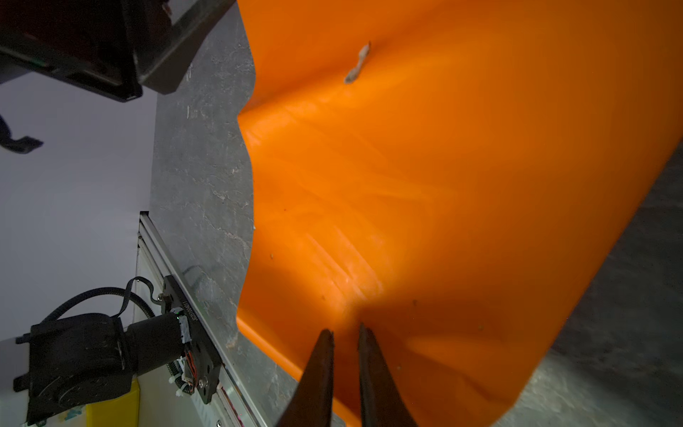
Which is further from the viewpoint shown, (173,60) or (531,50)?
(173,60)

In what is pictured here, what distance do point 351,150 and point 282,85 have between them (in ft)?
0.139

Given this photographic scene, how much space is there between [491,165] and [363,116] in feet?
0.144

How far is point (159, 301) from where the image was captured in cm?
39.7

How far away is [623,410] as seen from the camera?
3.47 inches

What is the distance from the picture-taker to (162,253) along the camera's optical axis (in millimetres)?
449

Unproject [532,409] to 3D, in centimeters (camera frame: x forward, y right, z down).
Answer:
(10.5, 8.2, 8.3)

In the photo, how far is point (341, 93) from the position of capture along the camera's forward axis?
0.087 meters

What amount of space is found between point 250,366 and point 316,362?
23.5 cm

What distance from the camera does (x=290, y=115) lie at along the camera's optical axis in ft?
0.322

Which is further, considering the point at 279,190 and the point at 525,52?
the point at 279,190

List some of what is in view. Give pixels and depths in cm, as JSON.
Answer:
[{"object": "paper", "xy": [443, 185], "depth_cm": 7.9}]

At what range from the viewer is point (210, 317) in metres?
0.317

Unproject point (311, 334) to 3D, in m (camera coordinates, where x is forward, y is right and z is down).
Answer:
(0.104, -0.015, 0.052)

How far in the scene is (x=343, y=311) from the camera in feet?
0.334

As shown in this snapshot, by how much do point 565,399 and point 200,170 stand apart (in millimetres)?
391

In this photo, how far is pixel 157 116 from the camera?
1.486 ft

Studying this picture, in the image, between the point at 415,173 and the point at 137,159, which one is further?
the point at 137,159
